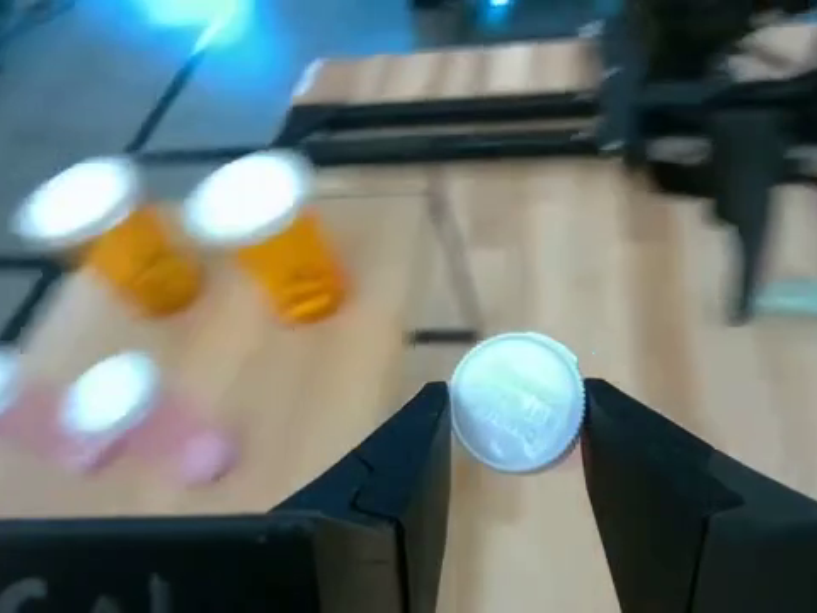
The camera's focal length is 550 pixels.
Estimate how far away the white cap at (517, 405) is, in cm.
9.5
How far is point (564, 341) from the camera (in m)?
0.395
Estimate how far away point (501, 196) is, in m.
0.485
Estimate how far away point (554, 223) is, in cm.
45.8
